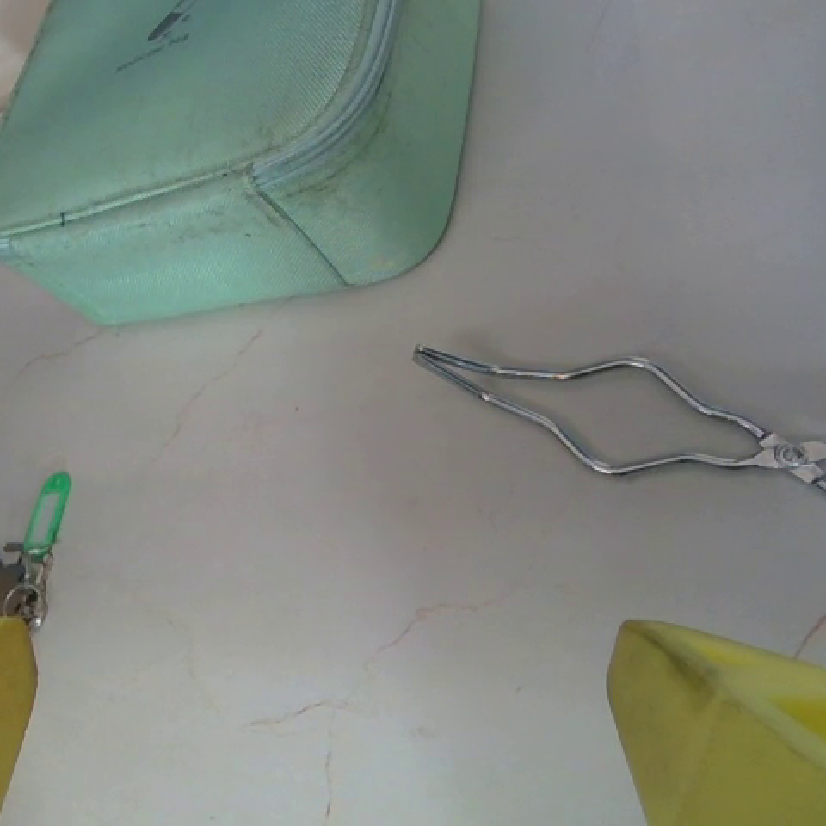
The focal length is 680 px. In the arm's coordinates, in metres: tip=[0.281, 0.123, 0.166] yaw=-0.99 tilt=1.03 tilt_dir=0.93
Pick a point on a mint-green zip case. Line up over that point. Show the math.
Mint-green zip case: at (231, 147)
Where the gripper would land: (560, 711)
Gap right in the image ~ -0.079 m
Gap up in the image ~ 0.205 m
Image right, in the arm's axes = (cos(yaw), sin(yaw)) = (cos(-0.99), sin(-0.99)) = (0.549, -0.836)
Image up, in the arm's axes = (-sin(yaw), cos(yaw)) = (0.836, 0.549)
Move = gap right * image right + gap up * image up = -0.079 * (0.549, -0.836) + 0.205 * (0.836, 0.549) = (0.128, 0.179) m
New position = tip + move = (0.281, 0.123) + (0.128, 0.179) = (0.409, 0.302) m
Length of the move = sqrt(0.128**2 + 0.179**2) = 0.220 m
Already lined up (within 0.02 m)? 0.220 >= 0.02, so no
